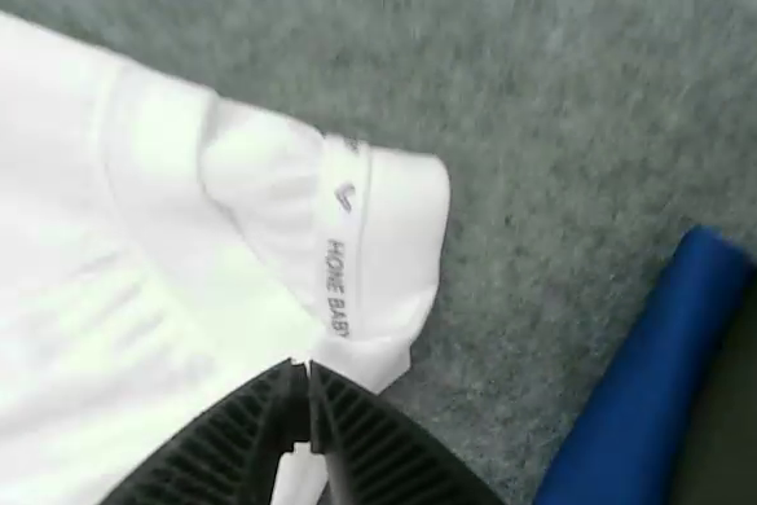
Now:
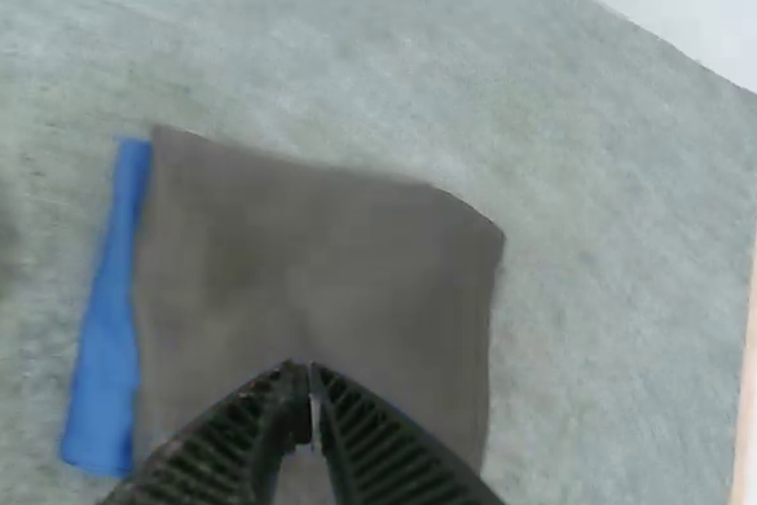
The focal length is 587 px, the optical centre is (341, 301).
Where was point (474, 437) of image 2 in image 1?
out of view
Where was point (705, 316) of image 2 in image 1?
out of view
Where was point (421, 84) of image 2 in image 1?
out of view
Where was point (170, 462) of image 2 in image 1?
on the gripper
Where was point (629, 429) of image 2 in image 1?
out of view
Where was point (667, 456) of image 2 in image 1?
out of view
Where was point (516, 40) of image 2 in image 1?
out of view
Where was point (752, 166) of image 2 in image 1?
out of view
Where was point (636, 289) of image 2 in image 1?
out of view
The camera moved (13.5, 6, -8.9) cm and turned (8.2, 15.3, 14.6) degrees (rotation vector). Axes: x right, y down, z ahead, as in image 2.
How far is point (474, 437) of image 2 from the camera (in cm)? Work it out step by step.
In image 1: out of view, so can't triangulate
Depth ≈ 32.3 cm
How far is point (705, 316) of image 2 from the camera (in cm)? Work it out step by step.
In image 1: out of view, so can't triangulate
Depth ≈ 39.6 cm
